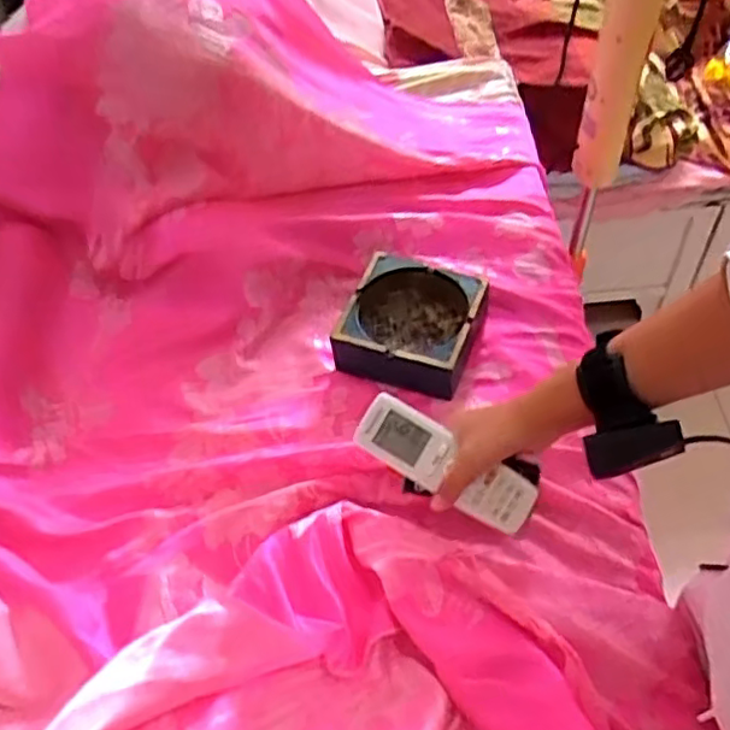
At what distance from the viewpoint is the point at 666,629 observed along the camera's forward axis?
60.1cm

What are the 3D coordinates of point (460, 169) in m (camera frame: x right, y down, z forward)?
(0.128, -0.260, 0.978)

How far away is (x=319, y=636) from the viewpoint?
23.32 inches

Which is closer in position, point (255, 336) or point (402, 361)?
point (402, 361)

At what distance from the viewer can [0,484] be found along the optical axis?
70.4 cm

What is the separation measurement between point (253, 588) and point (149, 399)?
27.9cm

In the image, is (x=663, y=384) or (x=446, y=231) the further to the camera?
(x=446, y=231)

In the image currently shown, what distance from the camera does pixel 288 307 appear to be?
0.860 meters

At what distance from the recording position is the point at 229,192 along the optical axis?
2.886 feet

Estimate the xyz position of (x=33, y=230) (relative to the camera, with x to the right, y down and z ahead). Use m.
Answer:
(-0.391, -0.157, 0.892)

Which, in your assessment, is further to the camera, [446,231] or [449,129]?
[449,129]

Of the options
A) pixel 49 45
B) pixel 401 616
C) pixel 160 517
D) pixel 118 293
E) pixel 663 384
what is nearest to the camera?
pixel 663 384

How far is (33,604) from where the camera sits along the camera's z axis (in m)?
0.645

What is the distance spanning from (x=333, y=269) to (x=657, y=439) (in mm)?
471

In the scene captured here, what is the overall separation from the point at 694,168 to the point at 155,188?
1084 millimetres

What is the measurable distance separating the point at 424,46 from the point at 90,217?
836mm

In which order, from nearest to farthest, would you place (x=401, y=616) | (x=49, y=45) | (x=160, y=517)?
(x=401, y=616)
(x=160, y=517)
(x=49, y=45)

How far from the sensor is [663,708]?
1.835ft

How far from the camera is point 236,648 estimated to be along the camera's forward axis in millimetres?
605

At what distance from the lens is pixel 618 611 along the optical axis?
23.92 inches

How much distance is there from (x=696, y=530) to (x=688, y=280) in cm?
95.3

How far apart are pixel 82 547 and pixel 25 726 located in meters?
0.156

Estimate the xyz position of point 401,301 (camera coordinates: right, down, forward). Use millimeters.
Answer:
(44, -73, 851)
